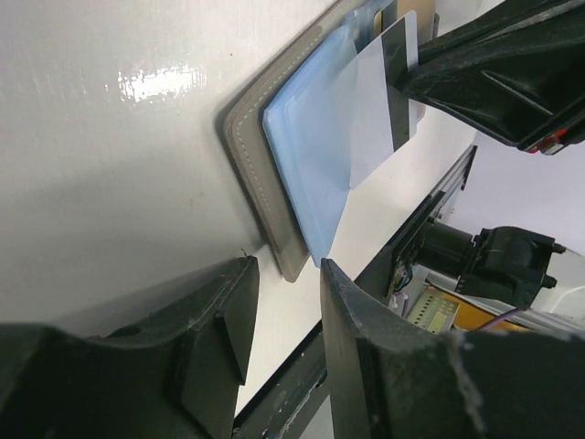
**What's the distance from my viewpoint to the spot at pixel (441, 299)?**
~79.7 centimetres

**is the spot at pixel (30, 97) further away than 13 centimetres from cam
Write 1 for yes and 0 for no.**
0

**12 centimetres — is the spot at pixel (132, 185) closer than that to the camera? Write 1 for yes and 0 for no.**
1

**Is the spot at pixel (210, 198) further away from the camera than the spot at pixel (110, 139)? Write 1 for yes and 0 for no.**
1

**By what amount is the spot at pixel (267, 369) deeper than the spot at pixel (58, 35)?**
~14.8 centimetres

